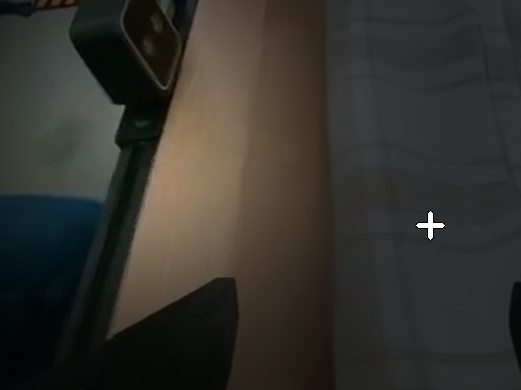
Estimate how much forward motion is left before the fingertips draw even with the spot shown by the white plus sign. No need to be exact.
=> 67 mm from the fingertips.
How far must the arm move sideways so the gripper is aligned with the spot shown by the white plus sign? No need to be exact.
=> It comes to 24 mm right.
